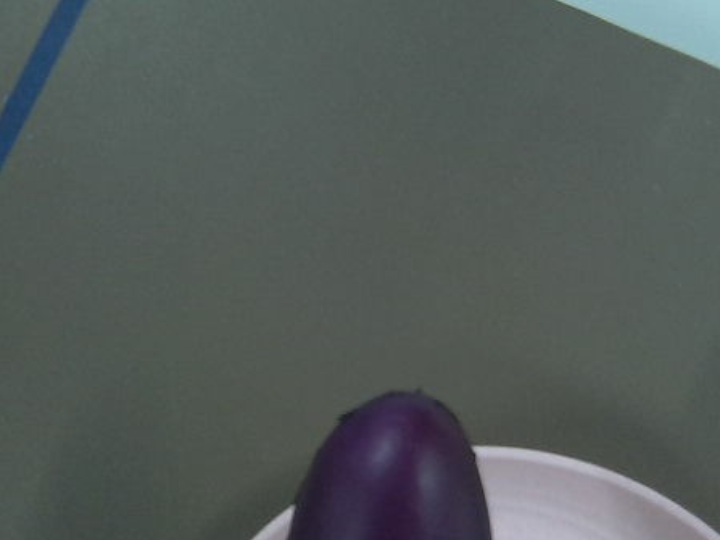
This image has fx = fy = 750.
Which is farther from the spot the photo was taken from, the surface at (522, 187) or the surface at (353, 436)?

I think the surface at (522, 187).

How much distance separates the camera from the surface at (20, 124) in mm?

Its depth is about 278mm.

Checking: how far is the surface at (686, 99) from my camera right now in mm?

Looks like 260mm.

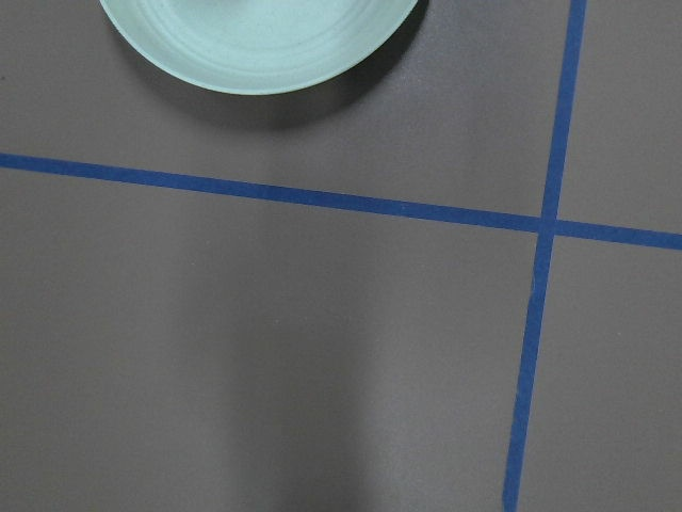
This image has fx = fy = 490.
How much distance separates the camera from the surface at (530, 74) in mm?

Its depth is about 323mm.

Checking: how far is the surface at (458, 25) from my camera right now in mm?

Looks like 326mm.

